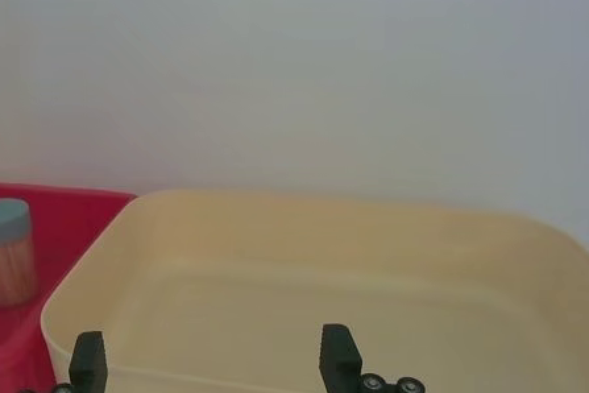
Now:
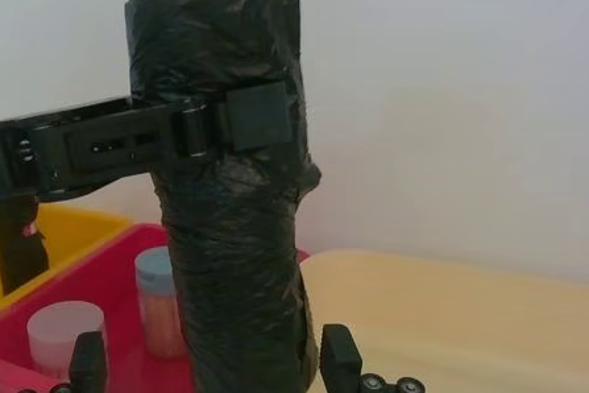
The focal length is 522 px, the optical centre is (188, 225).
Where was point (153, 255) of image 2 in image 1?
out of view
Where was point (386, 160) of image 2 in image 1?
[202, 105]
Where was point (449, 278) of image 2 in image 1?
[260, 206]
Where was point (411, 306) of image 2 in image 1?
[232, 234]
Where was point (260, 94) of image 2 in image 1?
moved
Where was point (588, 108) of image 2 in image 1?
[355, 52]
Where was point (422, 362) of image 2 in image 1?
[243, 281]
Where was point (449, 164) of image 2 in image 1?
[255, 105]
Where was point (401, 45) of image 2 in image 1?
out of view
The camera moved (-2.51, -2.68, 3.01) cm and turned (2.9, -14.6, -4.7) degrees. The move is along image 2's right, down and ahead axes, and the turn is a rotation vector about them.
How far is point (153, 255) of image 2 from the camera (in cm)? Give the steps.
In image 1: out of view, so can't triangulate
Depth ≈ 42.7 cm
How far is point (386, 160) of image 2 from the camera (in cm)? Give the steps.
In image 1: (202, 105)
Lens distortion: small
With the camera's turn undone = (202, 105) rotated by (-2.9, 14.6, 4.7) degrees = (347, 135)
Shift in x = 347 - 386 = -39 px
Pixels from centre = 347 - 188 = 159 px
Depth = (focal length × move right - pixels from centre × move ahead) / shift = (522 × (-2.51) - 159 × 3.01) / (-39) = (-1310.22 - 478.59) / (-39) = -1788.81 / (-39) = 45.9 cm
